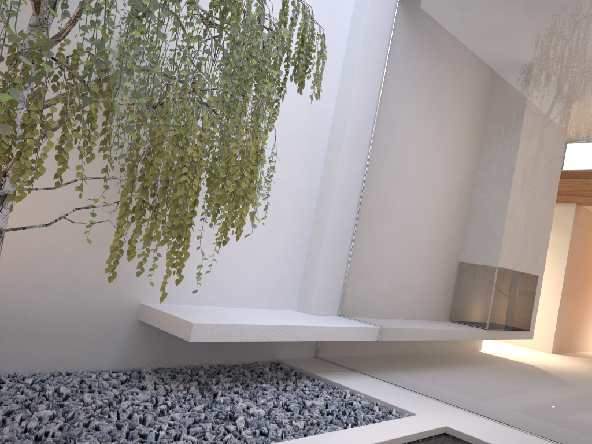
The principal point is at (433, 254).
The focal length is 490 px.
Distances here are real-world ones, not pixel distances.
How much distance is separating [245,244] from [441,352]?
1.62 metres

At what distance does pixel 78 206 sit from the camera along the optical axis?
2712mm

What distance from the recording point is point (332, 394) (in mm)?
3168

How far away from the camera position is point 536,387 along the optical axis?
2903 millimetres

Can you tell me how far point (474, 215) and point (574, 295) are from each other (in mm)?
906

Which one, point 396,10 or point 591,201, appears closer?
point 591,201

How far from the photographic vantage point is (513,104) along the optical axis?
3.30m

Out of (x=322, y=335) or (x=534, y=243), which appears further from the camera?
(x=322, y=335)

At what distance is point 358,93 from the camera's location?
3948mm

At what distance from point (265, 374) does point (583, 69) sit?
291 centimetres

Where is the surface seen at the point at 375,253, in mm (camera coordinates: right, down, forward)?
(-459, -11, 3885)

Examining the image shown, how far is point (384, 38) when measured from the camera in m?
4.10

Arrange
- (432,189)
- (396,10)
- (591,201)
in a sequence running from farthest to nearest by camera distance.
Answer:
(396,10)
(432,189)
(591,201)

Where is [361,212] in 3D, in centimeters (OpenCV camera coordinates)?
(-60, -35, 405)

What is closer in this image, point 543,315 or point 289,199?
point 543,315

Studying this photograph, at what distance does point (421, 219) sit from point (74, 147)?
84.6 inches

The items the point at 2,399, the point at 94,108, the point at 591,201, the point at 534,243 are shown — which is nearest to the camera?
the point at 94,108

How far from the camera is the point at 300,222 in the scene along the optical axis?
12.7 feet

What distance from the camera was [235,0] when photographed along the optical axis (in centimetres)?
193

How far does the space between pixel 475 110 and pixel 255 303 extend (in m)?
2.14

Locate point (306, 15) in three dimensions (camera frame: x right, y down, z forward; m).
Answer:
(-0.64, -1.16, 2.36)

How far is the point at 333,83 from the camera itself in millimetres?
3971

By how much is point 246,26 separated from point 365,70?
219 cm
